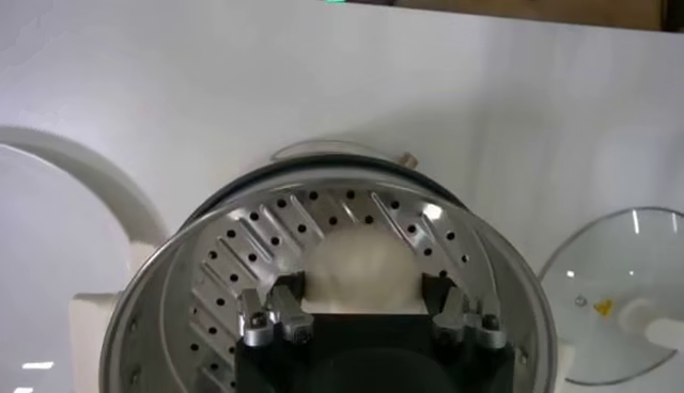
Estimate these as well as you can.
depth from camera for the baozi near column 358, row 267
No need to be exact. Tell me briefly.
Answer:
9in, roughly.
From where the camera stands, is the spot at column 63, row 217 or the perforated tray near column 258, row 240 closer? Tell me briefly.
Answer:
The perforated tray near column 258, row 240 is nearer.
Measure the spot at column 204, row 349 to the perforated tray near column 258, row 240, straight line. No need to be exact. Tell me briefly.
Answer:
Looks like 4in.
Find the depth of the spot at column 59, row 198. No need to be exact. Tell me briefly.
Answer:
15in.
